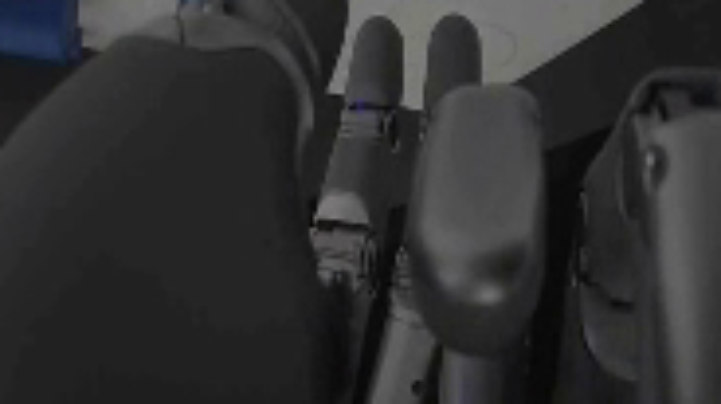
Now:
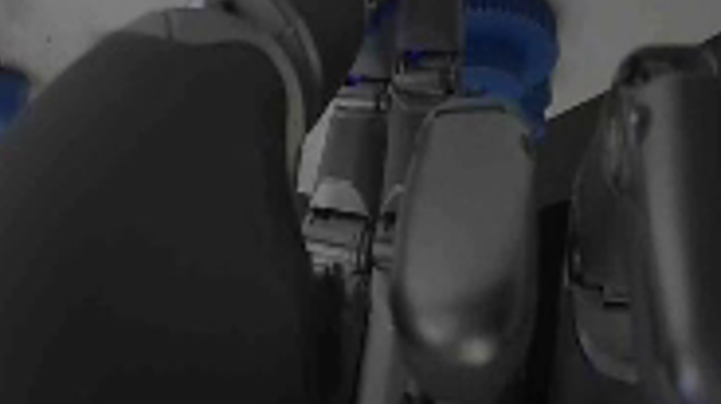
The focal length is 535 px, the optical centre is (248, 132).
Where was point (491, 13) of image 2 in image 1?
out of view
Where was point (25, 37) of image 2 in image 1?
out of view
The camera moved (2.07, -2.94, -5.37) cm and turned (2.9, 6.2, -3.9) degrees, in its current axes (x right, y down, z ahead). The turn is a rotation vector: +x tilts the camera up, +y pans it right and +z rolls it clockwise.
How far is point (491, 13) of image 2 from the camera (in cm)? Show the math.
Same point in image 1: out of view, so can't triangulate
Depth by eye: about 15.8 cm
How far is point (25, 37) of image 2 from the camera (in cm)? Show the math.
Same point in image 1: out of view, so can't triangulate
Depth by eye: about 26.0 cm
